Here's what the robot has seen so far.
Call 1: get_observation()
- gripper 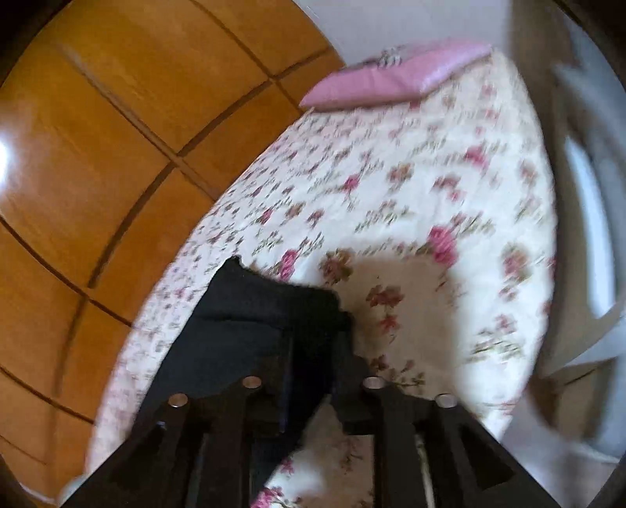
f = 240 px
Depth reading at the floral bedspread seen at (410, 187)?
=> 172 mm.
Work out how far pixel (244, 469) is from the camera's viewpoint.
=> 42 mm.
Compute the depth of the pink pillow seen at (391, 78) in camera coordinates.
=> 268 mm.
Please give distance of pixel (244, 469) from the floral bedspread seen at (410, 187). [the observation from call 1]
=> 199 mm.
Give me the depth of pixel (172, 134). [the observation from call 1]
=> 429 mm.
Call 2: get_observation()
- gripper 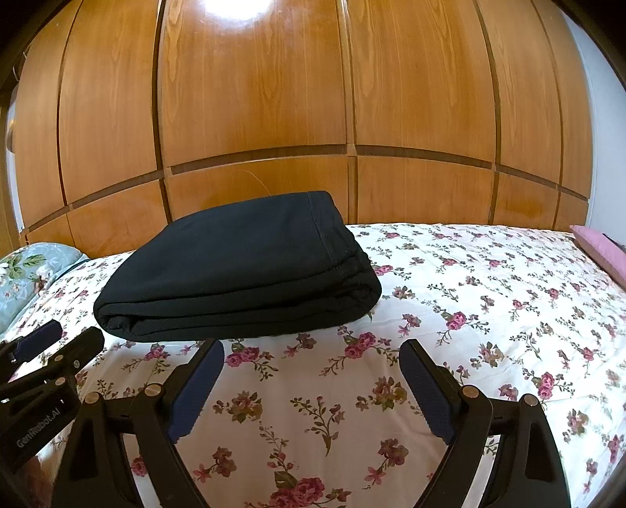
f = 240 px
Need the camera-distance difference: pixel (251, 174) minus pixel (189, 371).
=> 346 mm.
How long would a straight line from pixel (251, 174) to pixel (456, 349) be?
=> 430 mm.
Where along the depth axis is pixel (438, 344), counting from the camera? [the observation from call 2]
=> 176 mm.
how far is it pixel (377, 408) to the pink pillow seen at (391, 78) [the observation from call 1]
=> 415 mm.
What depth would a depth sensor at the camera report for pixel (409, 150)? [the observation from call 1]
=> 203 mm.
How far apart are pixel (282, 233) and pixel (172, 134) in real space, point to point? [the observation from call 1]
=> 450 mm.
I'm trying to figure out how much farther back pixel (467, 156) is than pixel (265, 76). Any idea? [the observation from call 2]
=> 81 mm.
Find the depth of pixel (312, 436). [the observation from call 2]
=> 119 mm.
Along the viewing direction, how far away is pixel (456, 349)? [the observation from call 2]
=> 167 mm.
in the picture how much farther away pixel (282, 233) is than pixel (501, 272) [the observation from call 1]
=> 140 mm.
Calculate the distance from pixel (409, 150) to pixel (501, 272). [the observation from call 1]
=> 157 mm.
